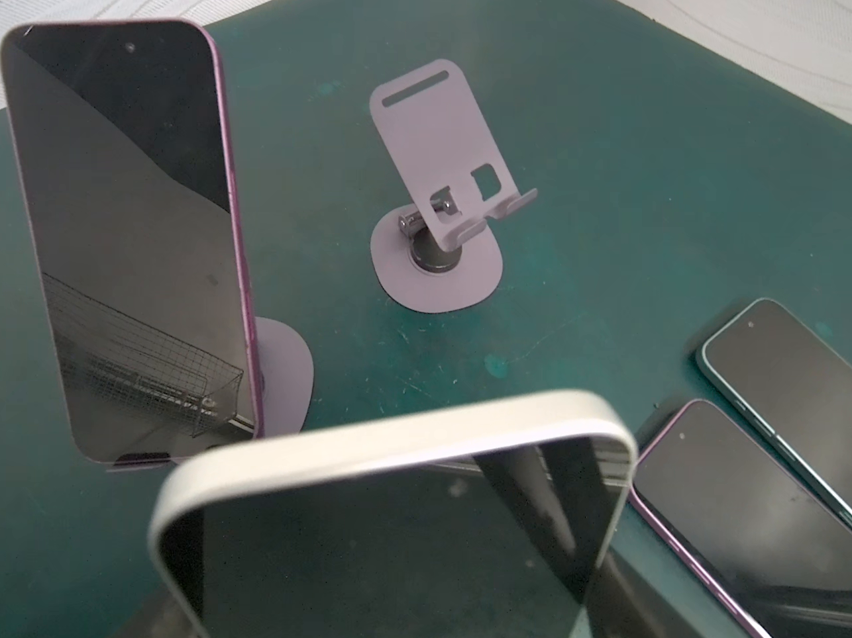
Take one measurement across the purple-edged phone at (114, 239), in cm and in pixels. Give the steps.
Physical span ≈ 7.2 cm
Edges: (35, 253), (239, 219)
Span in the image = √((239 - 35)² + (253 - 219)²) = 207 px
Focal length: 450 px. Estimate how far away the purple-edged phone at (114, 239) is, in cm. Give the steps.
Depth = focal length · physical span / span in the image = 450 · 7.2 / 207 = 15.7 cm
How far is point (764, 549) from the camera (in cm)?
20.7
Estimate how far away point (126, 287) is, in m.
0.160
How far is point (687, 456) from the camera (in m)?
0.224
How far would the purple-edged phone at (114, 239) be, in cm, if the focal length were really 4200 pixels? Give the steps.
Depth = focal length · physical span / span in the image = 4200 · 7.2 / 207 = 146.1 cm
